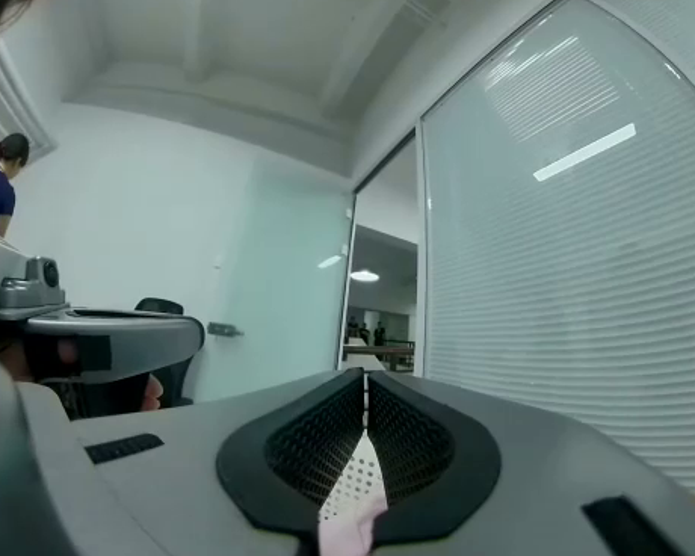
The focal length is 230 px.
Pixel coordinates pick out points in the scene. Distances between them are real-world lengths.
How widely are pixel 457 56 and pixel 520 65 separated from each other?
59.0 centimetres

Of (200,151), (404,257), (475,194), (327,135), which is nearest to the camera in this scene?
(475,194)

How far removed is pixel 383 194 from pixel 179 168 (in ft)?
6.406

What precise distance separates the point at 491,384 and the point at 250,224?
1.684 meters

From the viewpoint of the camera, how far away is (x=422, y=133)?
3.724ft

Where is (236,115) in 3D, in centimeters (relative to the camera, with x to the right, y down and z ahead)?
(-111.7, -155.1, 180.0)

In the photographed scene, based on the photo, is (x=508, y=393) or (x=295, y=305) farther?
(x=295, y=305)

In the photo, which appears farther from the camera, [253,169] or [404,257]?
[404,257]

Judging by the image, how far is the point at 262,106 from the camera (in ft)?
6.267

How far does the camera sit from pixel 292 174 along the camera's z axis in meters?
1.775

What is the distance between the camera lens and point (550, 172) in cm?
48.7

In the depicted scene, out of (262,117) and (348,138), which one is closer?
(262,117)

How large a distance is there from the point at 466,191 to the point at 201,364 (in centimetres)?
178.0

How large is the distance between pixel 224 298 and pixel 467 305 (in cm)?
144.2

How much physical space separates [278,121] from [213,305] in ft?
6.129

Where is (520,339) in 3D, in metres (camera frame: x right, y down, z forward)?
(0.482, 0.183, 0.538)

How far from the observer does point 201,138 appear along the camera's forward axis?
1506 millimetres

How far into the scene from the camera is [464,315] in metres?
0.736

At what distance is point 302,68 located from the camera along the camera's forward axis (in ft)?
5.847

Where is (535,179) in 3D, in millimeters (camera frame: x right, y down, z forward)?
(585, -299, 536)

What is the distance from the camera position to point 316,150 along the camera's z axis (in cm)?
211.8

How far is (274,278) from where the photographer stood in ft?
5.286

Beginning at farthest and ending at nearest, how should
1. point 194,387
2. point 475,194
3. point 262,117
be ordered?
point 262,117
point 194,387
point 475,194
